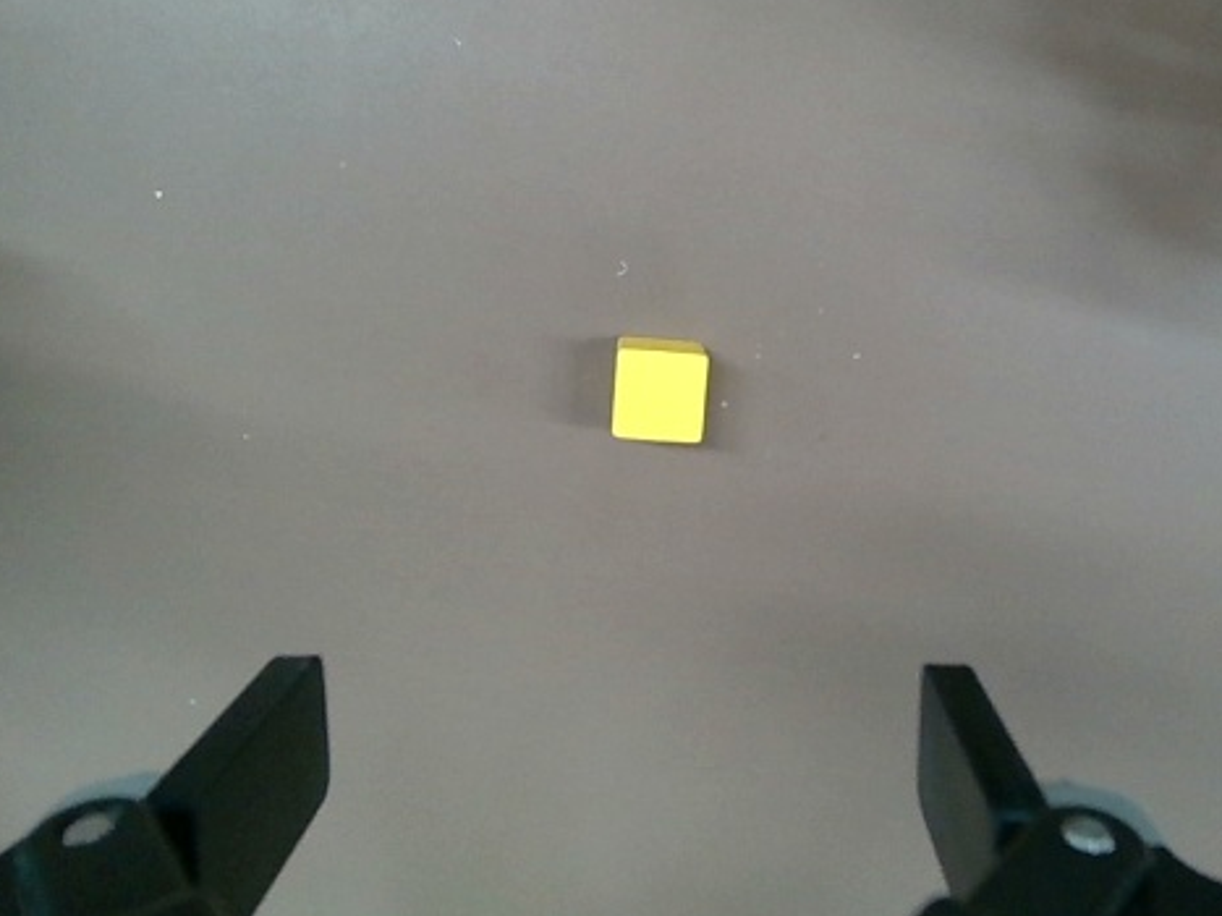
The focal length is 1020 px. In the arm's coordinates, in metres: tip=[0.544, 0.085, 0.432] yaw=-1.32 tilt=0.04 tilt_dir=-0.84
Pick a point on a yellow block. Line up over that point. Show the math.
Yellow block: at (660, 380)
Spot straight below the gripper: (648, 361)
Gap right in the image ≈ 0.007 m
Gap up in the image ≈ -0.010 m
Image right, in the arm's axes = (cos(yaw), sin(yaw)) = (cos(-1.32), sin(-1.32)) = (0.248, -0.969)
Image up, in the arm's axes = (-sin(yaw), cos(yaw)) = (0.969, 0.248)
Move = gap right · image right + gap up · image up = 0.007 · (0.248, -0.969) + (-0.010) · (0.969, 0.248) = (-0.008, -0.009) m
New position = tip + move = (0.544, 0.085) + (-0.008, -0.009) = (0.536, 0.076) m
Distance to move = √((-0.008)² + (-0.009)²) = 0.012 m
Lined up before moving (within 0.02 m)? 0.012 < 0.02, so yes
